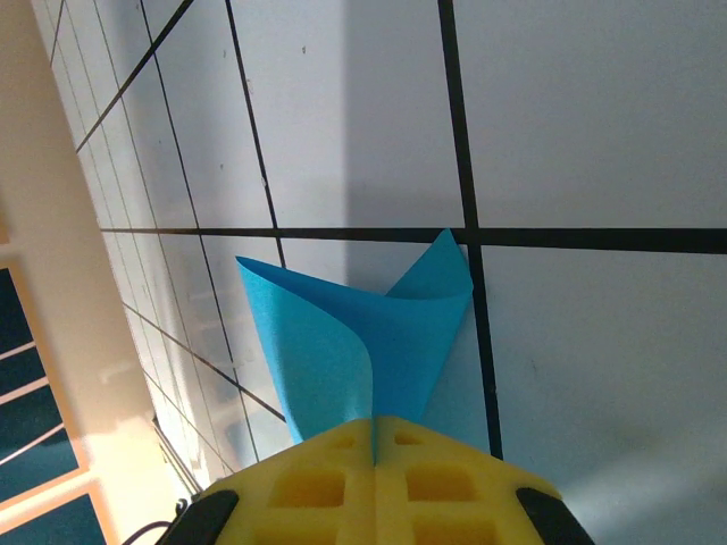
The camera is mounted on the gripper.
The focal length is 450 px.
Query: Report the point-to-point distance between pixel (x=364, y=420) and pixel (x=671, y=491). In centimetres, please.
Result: About 5.9 centimetres, straight-line.
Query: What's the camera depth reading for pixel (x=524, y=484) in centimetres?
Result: The depth is 6.4 centimetres.
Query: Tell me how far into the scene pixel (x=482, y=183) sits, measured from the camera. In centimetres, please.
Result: Somewhere near 9.8 centimetres.
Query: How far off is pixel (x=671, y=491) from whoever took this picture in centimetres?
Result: 8.3 centimetres, roughly.
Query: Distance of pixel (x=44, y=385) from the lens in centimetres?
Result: 61.5 centimetres, roughly.
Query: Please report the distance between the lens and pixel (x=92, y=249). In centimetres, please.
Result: 62.9 centimetres.
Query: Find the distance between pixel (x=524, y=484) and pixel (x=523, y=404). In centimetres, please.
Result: I'd say 4.5 centimetres.
